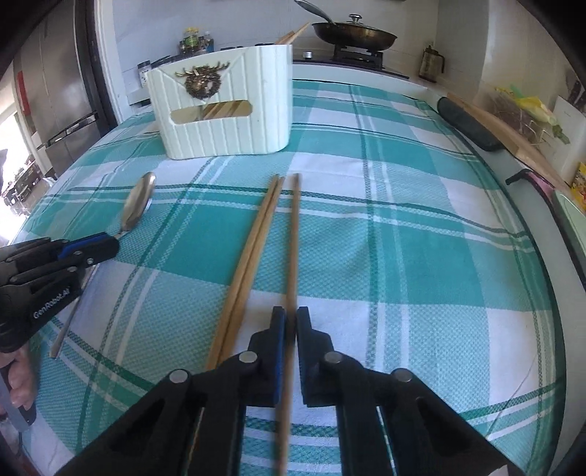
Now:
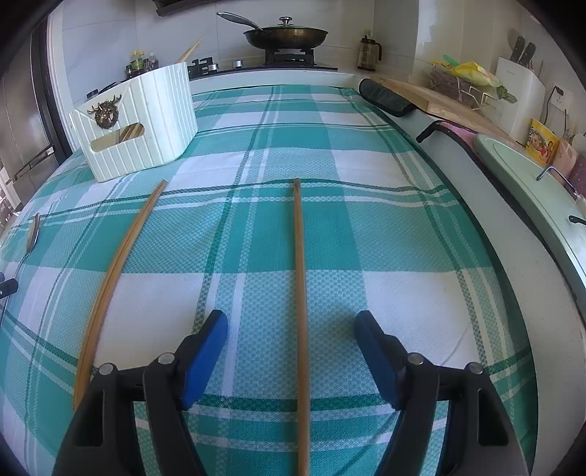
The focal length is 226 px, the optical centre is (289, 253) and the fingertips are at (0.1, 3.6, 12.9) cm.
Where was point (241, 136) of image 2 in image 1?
[348, 140]
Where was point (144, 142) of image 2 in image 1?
[248, 124]
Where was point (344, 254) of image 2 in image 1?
[475, 292]
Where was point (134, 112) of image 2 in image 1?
[243, 87]
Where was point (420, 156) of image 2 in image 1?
[505, 196]
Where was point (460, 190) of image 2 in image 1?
[537, 240]
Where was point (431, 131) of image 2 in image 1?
[519, 178]
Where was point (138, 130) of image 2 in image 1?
[232, 109]
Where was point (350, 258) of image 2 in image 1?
[478, 295]
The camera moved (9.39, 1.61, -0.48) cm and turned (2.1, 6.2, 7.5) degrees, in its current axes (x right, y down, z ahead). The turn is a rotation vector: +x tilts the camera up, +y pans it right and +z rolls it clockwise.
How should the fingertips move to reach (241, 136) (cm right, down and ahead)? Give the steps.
Match in image 1: (348, 140)
Lens distortion: too large to triangulate
Estimated depth ≈ 27.4 cm
Right of the camera ≈ -6.5 cm
Down from the camera ≈ -15.9 cm
Offset = (right, down, depth) - fingertips = (-6.5, -15.9, 27.4) - (0.1, 3.6, 12.9) = (-6.6, -19.5, 14.5) cm
Would the fingertips close on that exact spot? no
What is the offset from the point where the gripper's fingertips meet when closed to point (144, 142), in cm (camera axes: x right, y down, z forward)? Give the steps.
Match in image 1: (248, 124)
Lens distortion: too large to triangulate
Estimated depth ≈ 20.6 cm
Right of the camera ≈ -17.4 cm
Down from the camera ≈ -13.4 cm
Offset = (right, down, depth) - fingertips = (-17.4, -13.4, 20.6) - (0.1, 3.6, 12.9) = (-17.5, -17.0, 7.7) cm
Would the fingertips close on that exact spot? no
